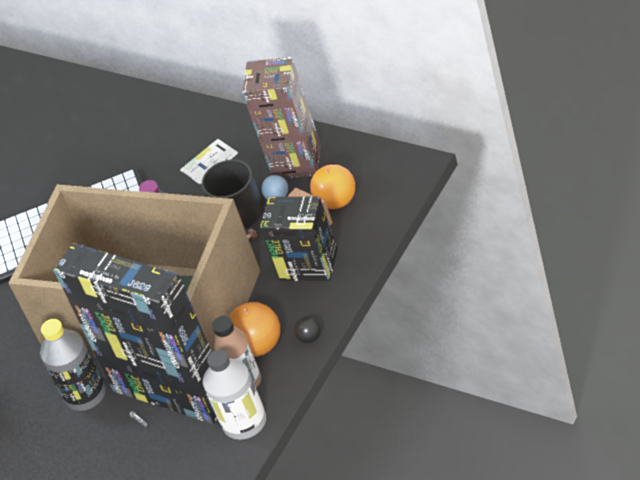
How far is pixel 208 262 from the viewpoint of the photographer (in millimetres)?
3077

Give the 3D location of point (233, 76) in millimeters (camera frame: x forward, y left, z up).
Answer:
(3742, 156, 294)

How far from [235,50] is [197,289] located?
2.460 ft

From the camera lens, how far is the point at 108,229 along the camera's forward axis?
328.3 centimetres

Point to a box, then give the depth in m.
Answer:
[281,117], 3.277 m

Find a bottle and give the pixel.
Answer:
(71, 367)

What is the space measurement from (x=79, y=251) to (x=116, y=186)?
0.479m

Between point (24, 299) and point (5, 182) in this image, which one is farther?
point (5, 182)

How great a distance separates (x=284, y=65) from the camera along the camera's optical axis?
3.259 m

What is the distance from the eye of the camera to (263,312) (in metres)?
3.116

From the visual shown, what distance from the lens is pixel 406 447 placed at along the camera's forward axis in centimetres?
414.0

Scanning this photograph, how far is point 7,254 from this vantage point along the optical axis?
3.391m

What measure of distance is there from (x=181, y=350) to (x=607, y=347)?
1459mm

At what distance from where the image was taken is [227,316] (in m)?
3.035

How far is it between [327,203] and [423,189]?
0.509 ft

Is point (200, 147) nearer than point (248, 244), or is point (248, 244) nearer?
point (248, 244)

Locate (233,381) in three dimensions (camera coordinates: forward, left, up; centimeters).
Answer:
(297.6, 12.4, -20.2)

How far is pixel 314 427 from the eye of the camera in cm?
422.4

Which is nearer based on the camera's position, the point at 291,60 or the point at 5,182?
the point at 291,60
